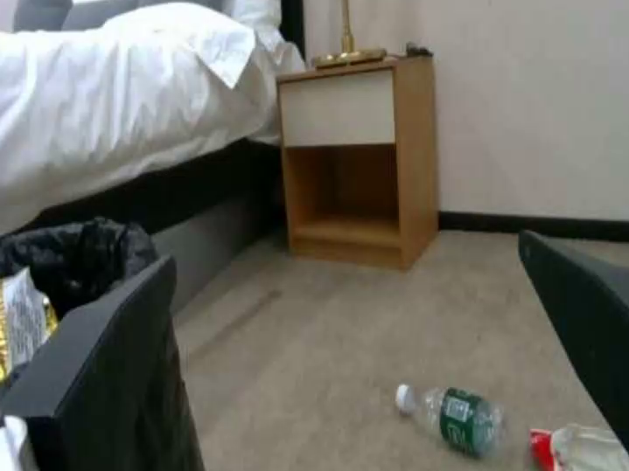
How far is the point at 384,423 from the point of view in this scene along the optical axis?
727 mm

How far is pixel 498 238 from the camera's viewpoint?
133.5cm

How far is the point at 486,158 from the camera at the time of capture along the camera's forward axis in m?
1.347

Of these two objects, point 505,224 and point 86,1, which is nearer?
point 505,224

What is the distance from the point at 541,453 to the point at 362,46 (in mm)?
1156

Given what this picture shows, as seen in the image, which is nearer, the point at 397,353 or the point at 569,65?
the point at 397,353

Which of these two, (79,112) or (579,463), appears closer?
(579,463)

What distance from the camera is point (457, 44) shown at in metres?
1.320

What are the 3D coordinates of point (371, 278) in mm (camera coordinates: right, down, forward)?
(158, 89, 1208)

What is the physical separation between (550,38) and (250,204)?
101.4 centimetres

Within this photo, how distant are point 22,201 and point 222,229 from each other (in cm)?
64.4

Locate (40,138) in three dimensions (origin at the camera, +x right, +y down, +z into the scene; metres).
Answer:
(-0.486, -0.130, 0.754)

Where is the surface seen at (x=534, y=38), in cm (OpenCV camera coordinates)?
(62.8, -42.3, 120.5)

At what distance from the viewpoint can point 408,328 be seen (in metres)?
0.966

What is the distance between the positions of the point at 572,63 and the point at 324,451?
104.7cm

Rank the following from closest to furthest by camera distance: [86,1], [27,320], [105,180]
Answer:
[27,320] → [105,180] → [86,1]

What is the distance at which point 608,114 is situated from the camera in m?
1.153

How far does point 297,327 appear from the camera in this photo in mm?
1031

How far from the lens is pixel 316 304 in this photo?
111.5cm

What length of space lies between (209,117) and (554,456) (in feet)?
2.960

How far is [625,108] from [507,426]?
839mm

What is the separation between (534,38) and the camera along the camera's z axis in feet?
3.952

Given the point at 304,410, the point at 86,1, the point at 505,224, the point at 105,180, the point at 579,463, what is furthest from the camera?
the point at 86,1
